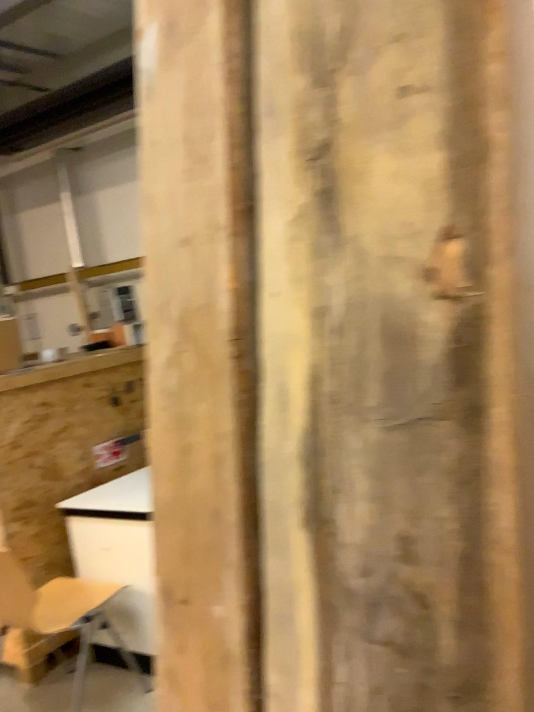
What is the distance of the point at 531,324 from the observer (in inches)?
26.2

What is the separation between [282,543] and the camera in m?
0.73

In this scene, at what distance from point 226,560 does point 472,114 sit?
55cm

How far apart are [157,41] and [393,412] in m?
0.61

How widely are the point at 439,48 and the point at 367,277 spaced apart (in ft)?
0.70

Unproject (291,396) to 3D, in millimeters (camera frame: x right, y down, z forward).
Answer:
(26, 41, 720)

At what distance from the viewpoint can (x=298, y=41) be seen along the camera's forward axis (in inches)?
27.5

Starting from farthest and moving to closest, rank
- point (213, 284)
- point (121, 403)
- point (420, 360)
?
1. point (121, 403)
2. point (213, 284)
3. point (420, 360)

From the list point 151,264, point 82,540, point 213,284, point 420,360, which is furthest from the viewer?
point 82,540

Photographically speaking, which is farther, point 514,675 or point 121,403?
point 121,403

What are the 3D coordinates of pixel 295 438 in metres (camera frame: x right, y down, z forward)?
(0.03, 0.08, 0.72)

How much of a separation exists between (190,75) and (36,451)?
2785mm

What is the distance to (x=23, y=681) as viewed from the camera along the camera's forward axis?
10.0ft

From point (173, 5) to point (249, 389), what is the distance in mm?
499

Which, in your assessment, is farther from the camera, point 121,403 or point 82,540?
point 121,403

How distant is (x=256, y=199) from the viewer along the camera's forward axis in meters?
0.76

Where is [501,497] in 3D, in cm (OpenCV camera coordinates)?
(21, 13, 62)

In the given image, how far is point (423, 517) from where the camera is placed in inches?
24.2

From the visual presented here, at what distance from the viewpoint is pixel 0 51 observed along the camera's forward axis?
4134mm

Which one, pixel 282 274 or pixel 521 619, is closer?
pixel 282 274

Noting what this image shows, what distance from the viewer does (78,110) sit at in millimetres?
4007

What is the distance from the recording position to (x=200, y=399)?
2.86 feet

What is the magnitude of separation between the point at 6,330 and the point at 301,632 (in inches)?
117
